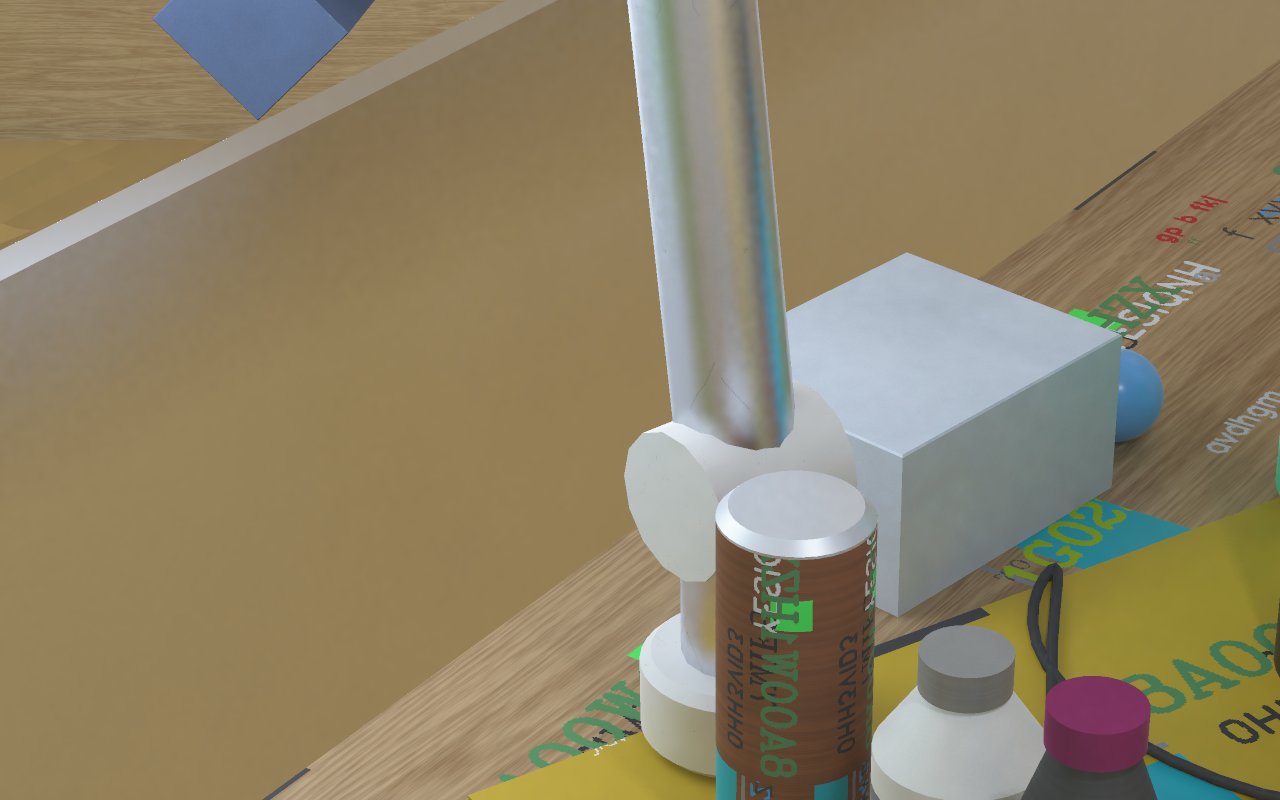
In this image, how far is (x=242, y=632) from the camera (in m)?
1.385

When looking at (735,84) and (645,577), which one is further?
(645,577)

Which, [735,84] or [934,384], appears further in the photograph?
[934,384]

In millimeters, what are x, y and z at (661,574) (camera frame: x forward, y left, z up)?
(1228, -9, -69)

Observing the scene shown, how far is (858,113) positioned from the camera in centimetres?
172.1

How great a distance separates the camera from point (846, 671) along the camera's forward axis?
3.326ft

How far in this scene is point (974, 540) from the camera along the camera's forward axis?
1.218 meters

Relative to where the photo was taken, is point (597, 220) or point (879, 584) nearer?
point (879, 584)

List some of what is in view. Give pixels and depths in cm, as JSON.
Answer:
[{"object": "box", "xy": [958, 414], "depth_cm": 119.0}]

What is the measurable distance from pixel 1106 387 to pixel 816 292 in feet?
1.628

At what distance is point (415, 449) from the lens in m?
1.457

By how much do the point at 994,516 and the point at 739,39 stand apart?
0.293 m

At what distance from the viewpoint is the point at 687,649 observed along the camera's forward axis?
1.103 meters

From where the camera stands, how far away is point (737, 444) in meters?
1.053

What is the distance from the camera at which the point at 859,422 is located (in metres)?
1.185

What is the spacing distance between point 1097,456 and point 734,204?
0.991ft

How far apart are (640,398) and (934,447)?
451 mm

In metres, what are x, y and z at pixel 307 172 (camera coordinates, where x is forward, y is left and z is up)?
(1.335, 0.144, 0.098)
